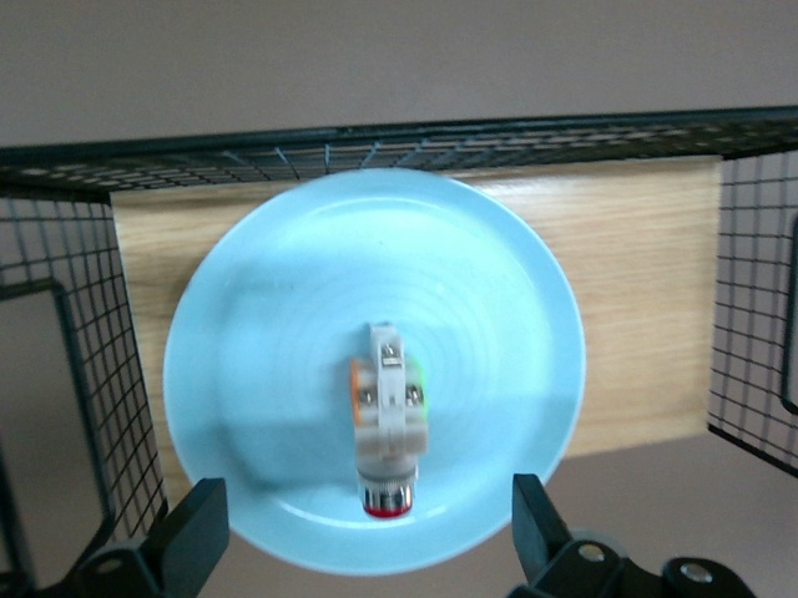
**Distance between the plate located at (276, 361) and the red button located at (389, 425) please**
About 0.061 metres

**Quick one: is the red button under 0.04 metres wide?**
Yes

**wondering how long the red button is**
About 0.084 metres

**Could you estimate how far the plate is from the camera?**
About 0.219 metres

